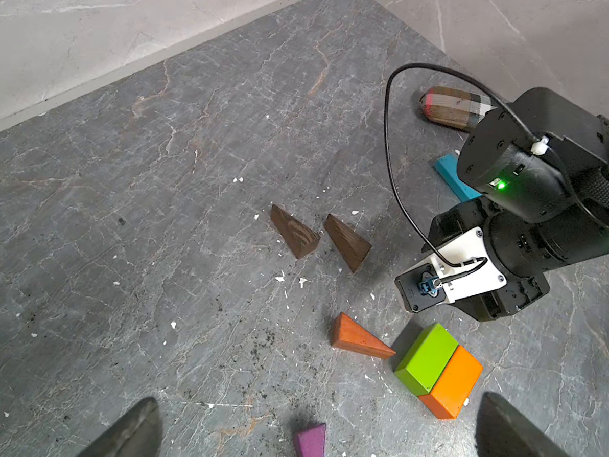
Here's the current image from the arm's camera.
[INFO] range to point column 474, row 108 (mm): 506
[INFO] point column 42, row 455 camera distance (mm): 275
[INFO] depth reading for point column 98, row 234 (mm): 362
